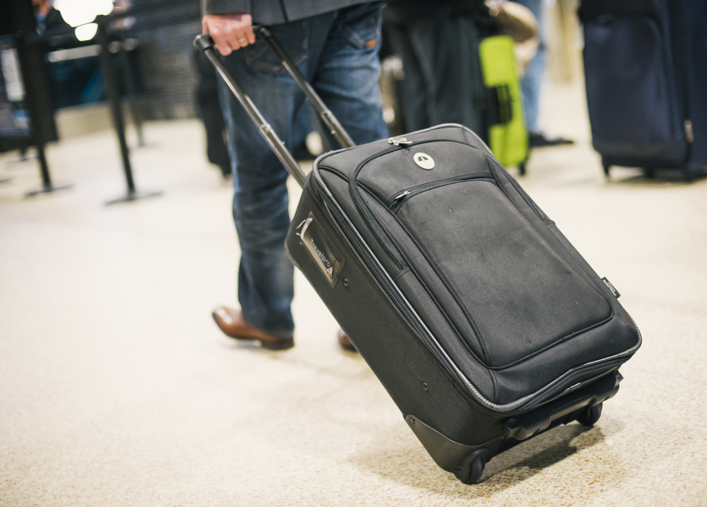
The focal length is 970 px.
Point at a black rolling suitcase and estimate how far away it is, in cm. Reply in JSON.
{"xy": [453, 287], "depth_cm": 181.3}
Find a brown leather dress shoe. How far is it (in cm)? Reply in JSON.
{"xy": [247, 330], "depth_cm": 252.3}
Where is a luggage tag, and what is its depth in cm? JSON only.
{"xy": [321, 249], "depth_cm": 195.5}
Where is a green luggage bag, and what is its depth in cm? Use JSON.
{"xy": [504, 102], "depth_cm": 393.6}
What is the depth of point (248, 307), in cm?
248.3
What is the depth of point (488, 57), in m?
3.924
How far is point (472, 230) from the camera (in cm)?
187.5
